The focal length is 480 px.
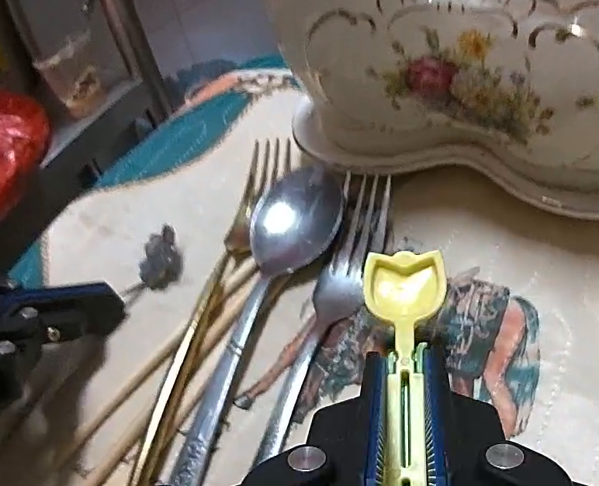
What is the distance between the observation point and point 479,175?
0.204 metres

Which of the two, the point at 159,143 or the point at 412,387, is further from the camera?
the point at 159,143

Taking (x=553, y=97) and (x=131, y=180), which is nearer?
(x=553, y=97)

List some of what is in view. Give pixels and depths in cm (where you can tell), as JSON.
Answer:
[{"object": "steel fork", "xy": [347, 264], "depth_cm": 19.1}, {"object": "gold fork", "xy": [251, 201]}, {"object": "yellow plastic tulip-shaped spoon", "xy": [404, 287], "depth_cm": 13.9}, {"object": "large steel spoon", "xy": [295, 220], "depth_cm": 19.3}]

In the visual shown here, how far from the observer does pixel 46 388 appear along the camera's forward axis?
19.5cm

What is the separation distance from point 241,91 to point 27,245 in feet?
1.052

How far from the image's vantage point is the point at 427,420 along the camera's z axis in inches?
3.74

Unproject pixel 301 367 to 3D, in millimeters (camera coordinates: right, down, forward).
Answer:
(0, 44, 166)

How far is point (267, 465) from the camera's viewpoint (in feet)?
0.259

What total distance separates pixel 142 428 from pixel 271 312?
0.070 metres

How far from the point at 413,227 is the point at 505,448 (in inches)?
5.12

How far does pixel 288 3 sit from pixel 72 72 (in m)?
0.436

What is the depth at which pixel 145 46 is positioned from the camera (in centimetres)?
52.7

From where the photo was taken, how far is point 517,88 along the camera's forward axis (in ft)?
0.449

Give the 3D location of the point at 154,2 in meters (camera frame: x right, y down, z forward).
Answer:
(-0.329, -0.492, 0.883)

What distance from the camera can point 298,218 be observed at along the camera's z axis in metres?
0.193

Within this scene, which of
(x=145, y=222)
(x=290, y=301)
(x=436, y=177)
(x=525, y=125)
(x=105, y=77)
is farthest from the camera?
(x=105, y=77)

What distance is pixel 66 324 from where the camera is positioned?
179 millimetres
